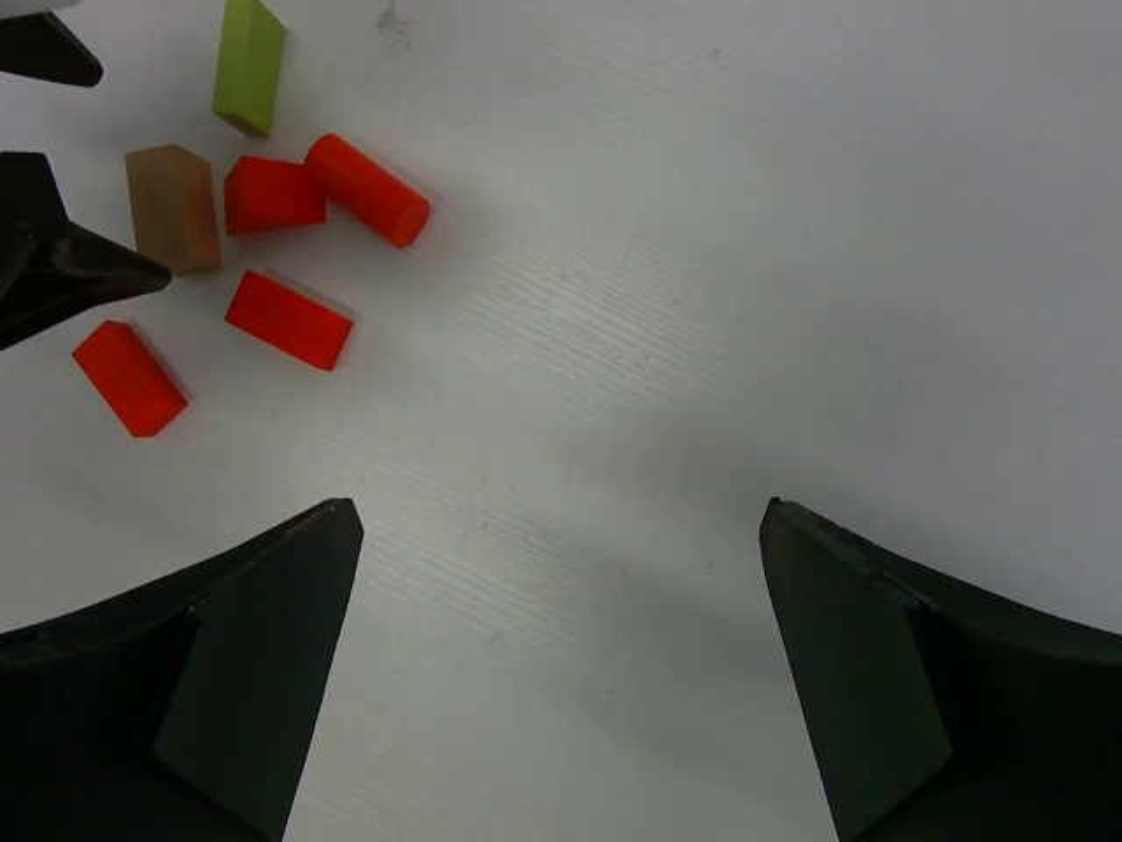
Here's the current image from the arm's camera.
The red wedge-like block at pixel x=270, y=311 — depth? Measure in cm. 29.8 centimetres
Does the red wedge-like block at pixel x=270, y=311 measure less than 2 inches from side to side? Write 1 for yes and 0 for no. 1
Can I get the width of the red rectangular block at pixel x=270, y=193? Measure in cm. 2.9 centimetres
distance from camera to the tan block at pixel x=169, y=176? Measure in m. 0.290 metres
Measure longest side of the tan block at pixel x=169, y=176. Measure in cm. 5.3 centimetres
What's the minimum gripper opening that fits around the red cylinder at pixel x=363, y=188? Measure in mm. 23 millimetres
